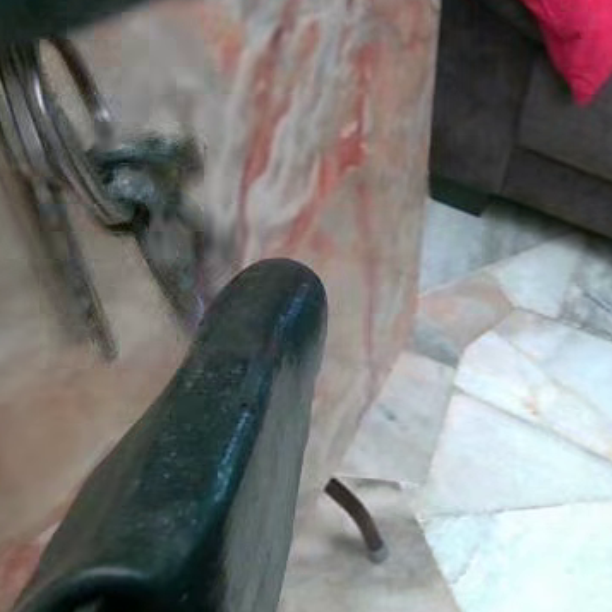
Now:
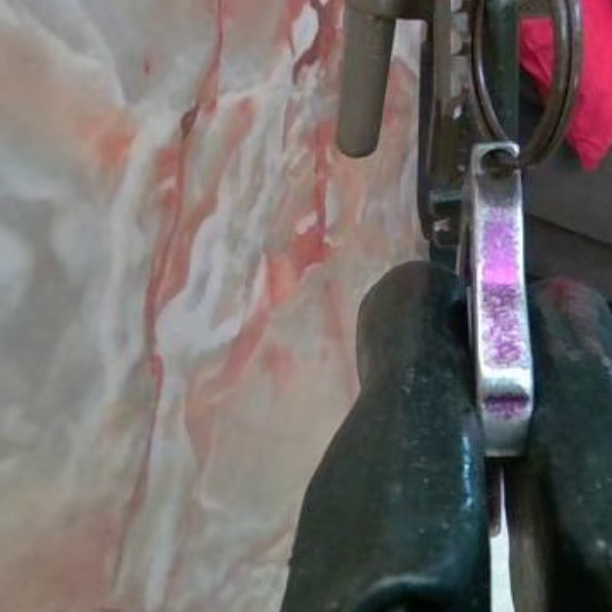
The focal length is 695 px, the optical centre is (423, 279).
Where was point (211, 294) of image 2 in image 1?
[282, 178]
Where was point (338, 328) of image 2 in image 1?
[366, 224]
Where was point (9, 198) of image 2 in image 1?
[171, 85]
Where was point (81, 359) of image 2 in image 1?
[201, 215]
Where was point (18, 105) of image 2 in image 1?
[180, 17]
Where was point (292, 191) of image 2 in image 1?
[341, 101]
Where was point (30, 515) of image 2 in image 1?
[164, 328]
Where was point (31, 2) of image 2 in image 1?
out of view
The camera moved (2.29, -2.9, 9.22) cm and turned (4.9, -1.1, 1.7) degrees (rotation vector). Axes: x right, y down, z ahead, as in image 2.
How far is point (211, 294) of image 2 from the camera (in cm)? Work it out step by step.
In image 1: (282, 178)
Lens distortion: small
Without the rotation = (282, 178) rotated by (-4.9, 1.1, -1.7) degrees = (295, 242)
Shift in x = 295 − 211 = 84 px
Pixels from centre = 295 − 423 = -128 px
Depth = (focal length × move right − pixels from centre × move ahead) ÷ shift = (695 × 2.29 − (-128) × 9.22) ÷ 84 = (1591.55 − (-1180.16)) ÷ 84 = 2771.71 ÷ 84 = 33.0 cm
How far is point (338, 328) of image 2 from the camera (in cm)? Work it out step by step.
In image 1: (366, 224)
Lens distortion: small
Without the rotation = (366, 224) rotated by (-4.9, 1.1, -1.7) degrees = (379, 285)
Shift in y = 285 − 328 = -43 px
Pixels from centre = 285 − 279 = 6 px
Depth = (focal length × move down − pixels from centre × move ahead) ÷ shift = (695 × (-2.9) − 6 × 9.22) ÷ (-43) = (-2015.5 − 55.32) ÷ (-43) = -2070.82 ÷ (-43) = 48.2 cm
